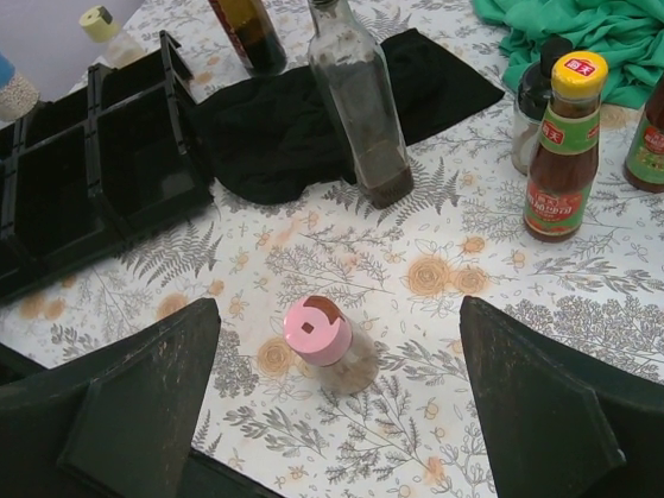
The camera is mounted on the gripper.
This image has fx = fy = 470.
Q1. Estimate the camera's range to the pink-lidded shaker located at (317, 329). Give it in centimeters. Roughly is fine.
A1. 35 cm

Q2. Estimate the camera's range to point (117, 165). Give it in centimeters. Roughly is fine.
A2. 61 cm

Q3. Estimate the camera's range to point (0, 347). Give it in centimeters. Roughly is fine.
A3. 59 cm

Q4. Estimate the camera's range to point (162, 158). Give it in centimeters. Roughly is fine.
A4. 66 cm

Q5. Estimate the camera's range to point (571, 222). Give it in centimeters. Roughly is fine.
A5. 41 cm

Q6. Estimate the camera's range to point (510, 288). Give it in centimeters. Roughly is fine.
A6. 43 cm

Q7. Depth reading at point (605, 158), in centimeters? Roughly is fine.
A7. 47 cm

